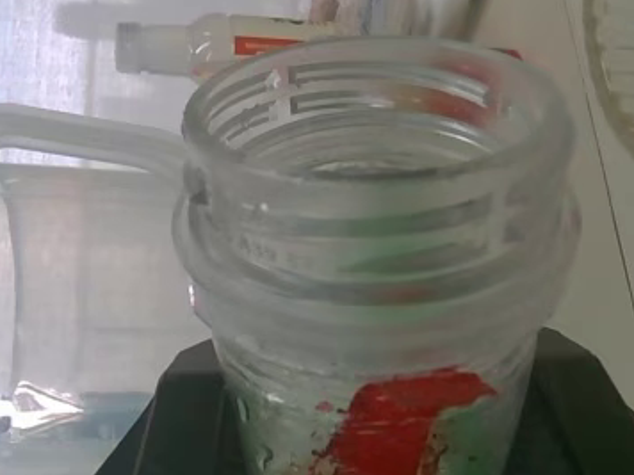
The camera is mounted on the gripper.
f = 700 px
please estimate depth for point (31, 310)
Roughly 0.321 m from the viewpoint.

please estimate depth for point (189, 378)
Roughly 0.076 m from the viewpoint.

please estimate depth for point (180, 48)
Roughly 0.546 m from the viewpoint.

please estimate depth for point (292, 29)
Roughly 0.539 m from the viewpoint.

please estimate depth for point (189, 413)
Roughly 0.071 m from the viewpoint.

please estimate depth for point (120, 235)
Roughly 0.340 m from the viewpoint.

